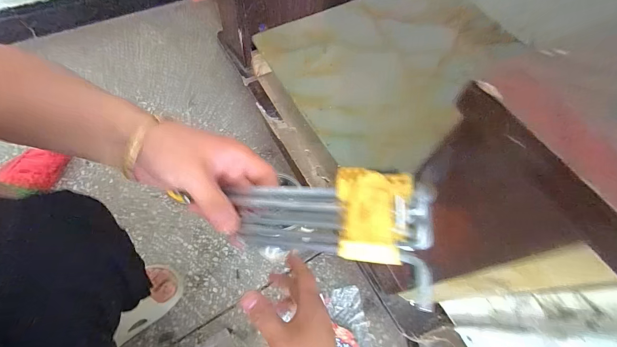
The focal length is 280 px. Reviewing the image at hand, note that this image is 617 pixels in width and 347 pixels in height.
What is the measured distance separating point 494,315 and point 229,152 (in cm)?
37.1

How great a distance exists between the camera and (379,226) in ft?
0.589

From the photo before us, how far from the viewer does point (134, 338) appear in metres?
0.520

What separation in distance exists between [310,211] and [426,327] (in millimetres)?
369

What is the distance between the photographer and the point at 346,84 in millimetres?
552

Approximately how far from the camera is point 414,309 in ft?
1.498

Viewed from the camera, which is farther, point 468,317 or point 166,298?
point 166,298

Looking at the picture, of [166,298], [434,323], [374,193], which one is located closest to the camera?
[374,193]

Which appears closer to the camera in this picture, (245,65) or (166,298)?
(166,298)

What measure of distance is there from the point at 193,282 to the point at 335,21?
620 millimetres

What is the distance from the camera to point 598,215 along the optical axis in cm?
13.7

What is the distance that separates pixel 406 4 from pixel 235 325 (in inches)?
29.93

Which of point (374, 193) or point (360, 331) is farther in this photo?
point (360, 331)

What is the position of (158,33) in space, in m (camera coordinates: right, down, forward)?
(-0.450, -0.420, 0.852)

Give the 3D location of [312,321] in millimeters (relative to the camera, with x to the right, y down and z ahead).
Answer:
(4, 129, 247)

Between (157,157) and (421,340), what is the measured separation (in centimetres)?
45.7

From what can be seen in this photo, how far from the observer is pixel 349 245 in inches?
7.27

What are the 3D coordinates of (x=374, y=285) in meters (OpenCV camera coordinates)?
(0.110, 0.188, 0.475)

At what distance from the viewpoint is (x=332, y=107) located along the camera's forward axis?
1.751 feet

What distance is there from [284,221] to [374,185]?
0.073m

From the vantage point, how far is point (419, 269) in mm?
174

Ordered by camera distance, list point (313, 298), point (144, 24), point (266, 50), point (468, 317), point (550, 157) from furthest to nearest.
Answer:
point (144, 24), point (266, 50), point (468, 317), point (313, 298), point (550, 157)

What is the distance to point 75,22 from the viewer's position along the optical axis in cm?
80.8
